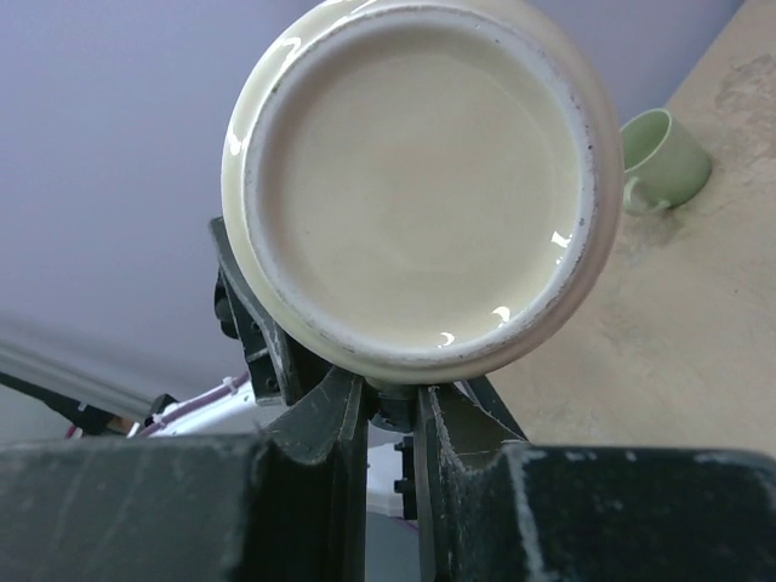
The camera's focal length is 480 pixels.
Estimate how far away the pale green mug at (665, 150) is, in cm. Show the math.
Actual size ≈ 11.1 cm
Edge pixels: (664, 109), (668, 207)
Apparent size = √((668 − 664)² + (207 − 109)²) = 98 px
Depth = focal length × actual size / apparent size = 480 × 11.1 / 98 = 54.4 cm
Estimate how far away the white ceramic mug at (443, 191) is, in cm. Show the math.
Actual size ≈ 8.3 cm
Edge pixels: (222, 191), (621, 191)
Apparent size = 621 − 222 = 399 px
Depth = focal length × actual size / apparent size = 480 × 8.3 / 399 = 10.0 cm
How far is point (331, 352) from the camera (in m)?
0.107
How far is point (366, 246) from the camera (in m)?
0.103
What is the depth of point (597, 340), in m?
0.578
